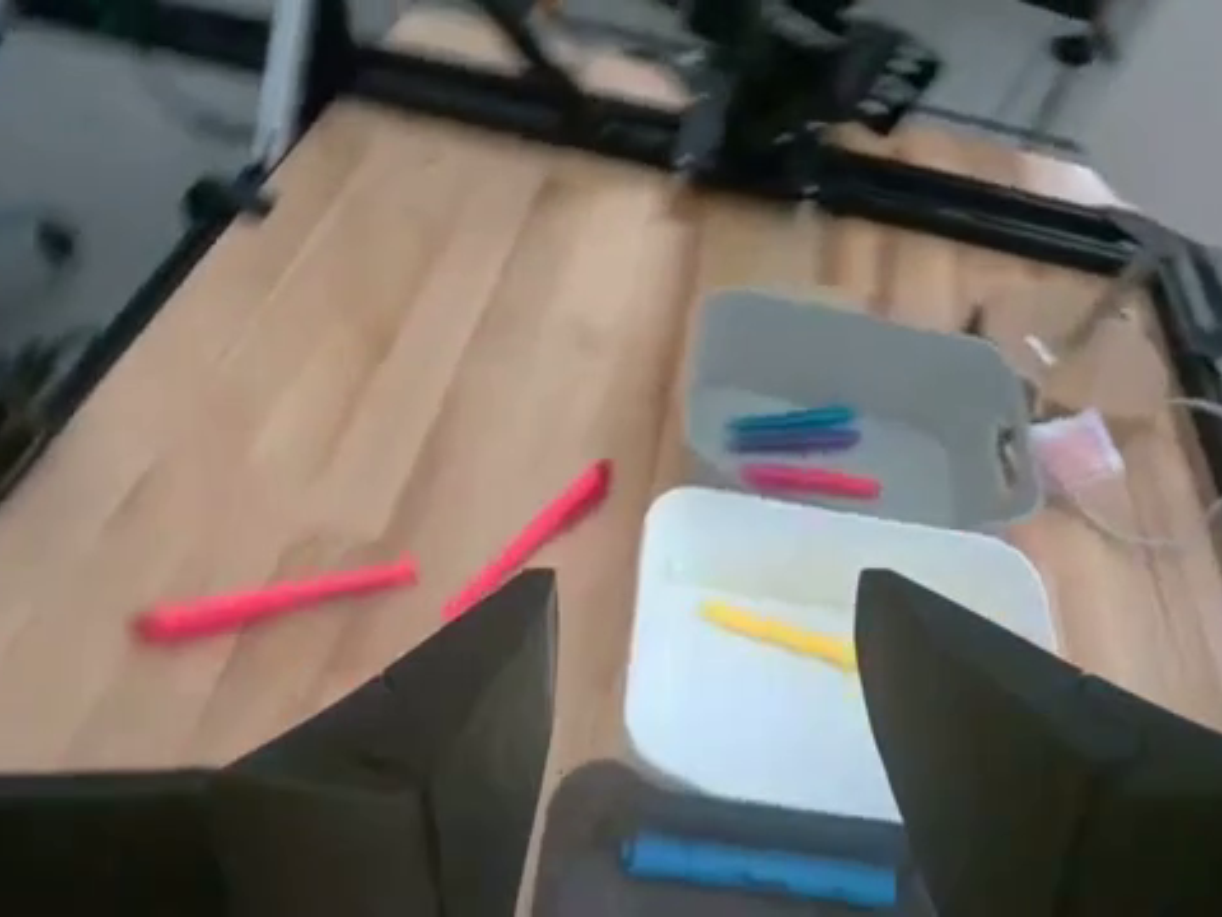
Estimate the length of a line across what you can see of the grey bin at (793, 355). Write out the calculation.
Physical size: about 21.0 cm
Opposite edges: (690, 379), (1026, 441)
Apparent size = sqrt((1026 - 690)^2 + (441 - 379)^2) = 342 px
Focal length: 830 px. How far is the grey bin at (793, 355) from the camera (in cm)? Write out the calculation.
Distance = focal length * physical size / apparent size = 830 * 21.0 / 342 = 51.0 cm
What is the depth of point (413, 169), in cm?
66.8
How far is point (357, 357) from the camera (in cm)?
53.2
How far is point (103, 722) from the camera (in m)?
0.373
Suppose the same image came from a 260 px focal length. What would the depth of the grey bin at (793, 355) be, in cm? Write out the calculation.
Distance = focal length * physical size / apparent size = 260 * 21.0 / 342 = 16.0 cm
